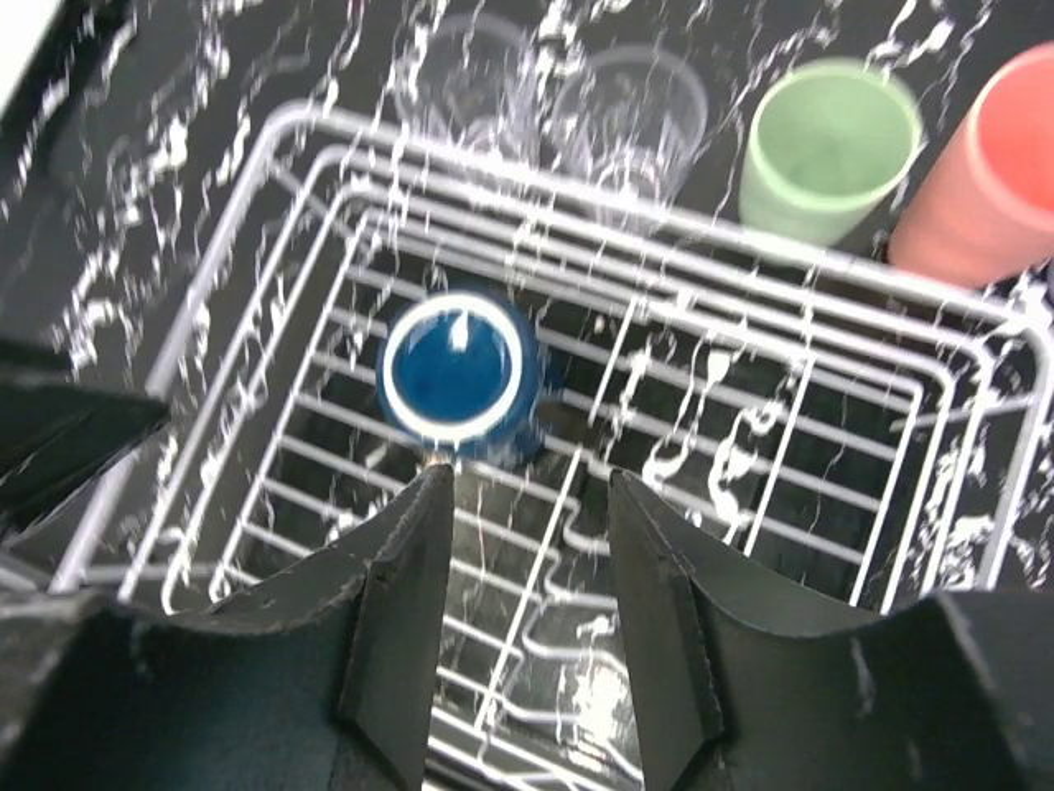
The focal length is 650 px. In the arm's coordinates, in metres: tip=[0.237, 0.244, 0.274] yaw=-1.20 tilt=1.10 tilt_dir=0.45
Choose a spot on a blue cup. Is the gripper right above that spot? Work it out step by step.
Blue cup: at (466, 374)
Where the gripper would land: (601, 525)
Offset right in the picture ≈ -0.056 m
Offset up in the picture ≈ 0.069 m
Picture right, in the arm's axes = (cos(yaw), sin(yaw)) = (cos(-1.20), sin(-1.20)) = (0.362, -0.932)
Picture up, in the arm's axes = (-sin(yaw), cos(yaw)) = (0.932, 0.362)
Move = offset right × picture right + offset up × picture up = -0.056 × (0.362, -0.932) + 0.069 × (0.932, 0.362) = (0.044, 0.077) m
New position = tip + move = (0.237, 0.244) + (0.044, 0.077) = (0.281, 0.321) m
Distance to move = √(0.044² + 0.077²) = 0.089 m
Lined up (within 0.02 m)? 0.089 ≥ 0.02, so no
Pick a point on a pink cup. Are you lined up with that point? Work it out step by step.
Pink cup: at (975, 226)
Where the gripper would land: (601, 525)
Offset right in the picture ≈ 0.189 m
Offset up in the picture ≈ 0.132 m
Picture right, in the arm's axes = (cos(yaw), sin(yaw)) = (cos(-1.20), sin(-1.20)) = (0.362, -0.932)
Picture up, in the arm's axes = (-sin(yaw), cos(yaw)) = (0.932, 0.362)
Move = offset right × picture right + offset up × picture up = 0.189 × (0.362, -0.932) + 0.132 × (0.932, 0.362) = (0.191, -0.128) m
New position = tip + move = (0.237, 0.244) + (0.191, -0.128) = (0.428, 0.116) m
Distance to move = √(0.191² + (-0.128)²) = 0.230 m
Lined up (within 0.02 m)? 0.230 ≥ 0.02, so no
